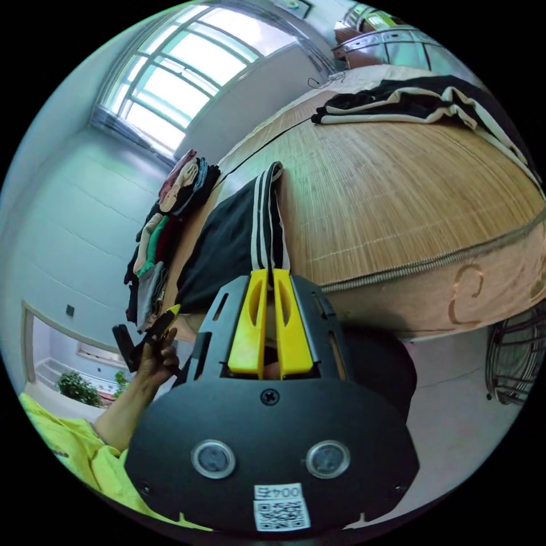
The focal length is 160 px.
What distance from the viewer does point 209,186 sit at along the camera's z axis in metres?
0.857

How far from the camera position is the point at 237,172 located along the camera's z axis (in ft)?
2.215

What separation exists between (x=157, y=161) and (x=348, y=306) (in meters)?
3.173

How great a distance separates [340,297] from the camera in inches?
6.64

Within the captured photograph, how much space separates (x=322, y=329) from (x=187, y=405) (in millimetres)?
67

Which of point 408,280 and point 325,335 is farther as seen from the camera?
point 408,280

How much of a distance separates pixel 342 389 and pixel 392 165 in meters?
0.297

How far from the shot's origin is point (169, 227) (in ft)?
2.965

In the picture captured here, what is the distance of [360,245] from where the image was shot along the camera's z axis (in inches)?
6.55

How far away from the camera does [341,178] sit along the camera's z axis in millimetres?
227

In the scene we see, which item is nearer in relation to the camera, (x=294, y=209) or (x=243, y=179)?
(x=294, y=209)

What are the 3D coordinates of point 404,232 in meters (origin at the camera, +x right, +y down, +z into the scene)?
(0.142, -0.049, 0.136)

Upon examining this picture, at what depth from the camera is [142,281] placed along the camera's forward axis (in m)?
0.826

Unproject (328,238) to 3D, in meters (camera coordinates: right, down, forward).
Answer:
(0.070, -0.051, 0.199)

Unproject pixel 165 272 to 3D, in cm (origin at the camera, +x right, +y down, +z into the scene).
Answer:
(-60.4, -2.9, 76.2)

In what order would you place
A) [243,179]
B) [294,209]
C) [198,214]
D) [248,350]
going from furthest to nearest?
1. [198,214]
2. [243,179]
3. [294,209]
4. [248,350]

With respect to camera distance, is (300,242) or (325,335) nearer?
(325,335)

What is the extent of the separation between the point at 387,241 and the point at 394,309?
74mm

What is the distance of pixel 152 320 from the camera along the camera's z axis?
62.3cm

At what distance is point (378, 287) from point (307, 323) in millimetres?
113

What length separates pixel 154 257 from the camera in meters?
0.800

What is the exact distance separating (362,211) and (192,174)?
1.002 m

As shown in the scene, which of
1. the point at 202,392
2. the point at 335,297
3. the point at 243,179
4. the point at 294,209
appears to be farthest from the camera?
the point at 243,179
